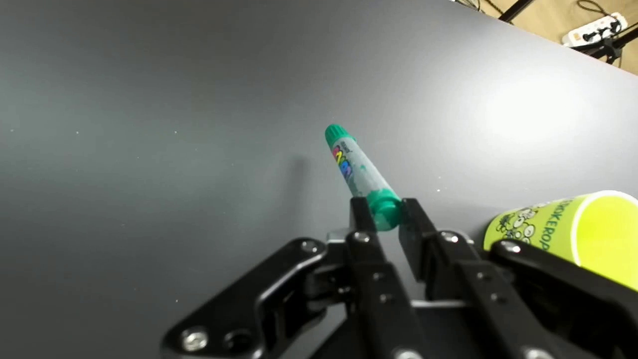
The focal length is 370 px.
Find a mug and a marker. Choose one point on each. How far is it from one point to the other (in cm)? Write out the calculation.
Mug: pixel (560, 225), depth: about 27.5 cm
Marker: pixel (364, 171), depth: about 20.2 cm
Offset across the image: about 16.1 cm
Depth offset = 27.5 - 20.2 = 7.3 cm
Distance = sqrt(offset across the image^2 + depth offset^2) = sqrt(16.1^2 + 7.3^2) = 17.7 cm
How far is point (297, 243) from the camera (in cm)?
12.2
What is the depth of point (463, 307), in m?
0.094
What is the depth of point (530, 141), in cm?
38.4
